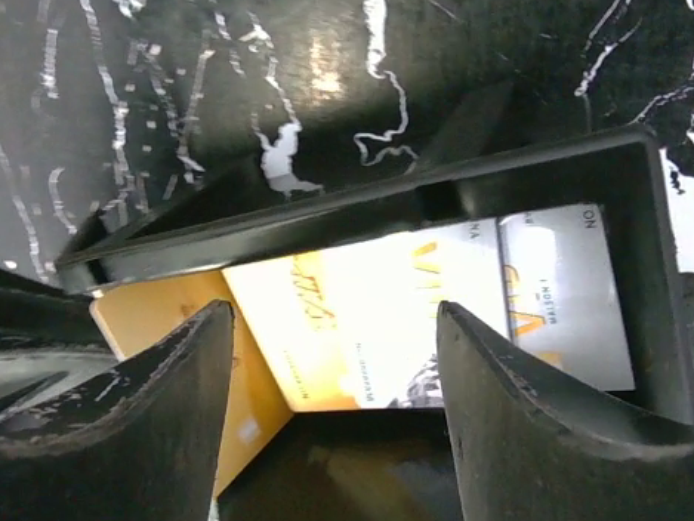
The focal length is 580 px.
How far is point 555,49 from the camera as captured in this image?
0.15 metres

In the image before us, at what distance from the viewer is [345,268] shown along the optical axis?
0.614 ft

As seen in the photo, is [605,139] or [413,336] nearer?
[605,139]

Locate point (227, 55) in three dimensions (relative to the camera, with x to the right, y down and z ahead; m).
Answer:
(-0.040, -0.068, 0.189)

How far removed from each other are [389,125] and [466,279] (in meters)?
0.05

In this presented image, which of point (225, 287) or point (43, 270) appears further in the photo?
point (43, 270)

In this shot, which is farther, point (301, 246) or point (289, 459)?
point (289, 459)

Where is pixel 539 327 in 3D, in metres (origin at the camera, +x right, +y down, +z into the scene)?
(0.060, 0.021, 0.182)

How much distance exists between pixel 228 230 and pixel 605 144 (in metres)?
0.08

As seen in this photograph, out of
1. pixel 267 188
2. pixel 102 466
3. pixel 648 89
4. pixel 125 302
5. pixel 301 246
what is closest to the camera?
pixel 102 466

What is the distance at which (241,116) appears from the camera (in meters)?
0.20

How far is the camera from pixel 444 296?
0.592ft

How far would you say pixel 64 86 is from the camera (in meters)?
0.22

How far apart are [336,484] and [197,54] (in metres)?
0.15

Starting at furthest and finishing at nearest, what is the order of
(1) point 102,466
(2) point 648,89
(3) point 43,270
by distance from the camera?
(3) point 43,270
(2) point 648,89
(1) point 102,466

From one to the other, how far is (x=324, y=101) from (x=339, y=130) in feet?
0.04

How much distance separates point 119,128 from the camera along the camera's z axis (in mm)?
220

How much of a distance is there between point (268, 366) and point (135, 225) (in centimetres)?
8.4

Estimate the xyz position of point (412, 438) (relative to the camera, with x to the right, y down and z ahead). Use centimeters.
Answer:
(2.3, 6.2, 20.3)

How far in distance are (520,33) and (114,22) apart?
0.14 m

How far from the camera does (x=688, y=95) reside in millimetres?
148

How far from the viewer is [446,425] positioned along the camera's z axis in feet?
0.67

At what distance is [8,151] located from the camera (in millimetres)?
247
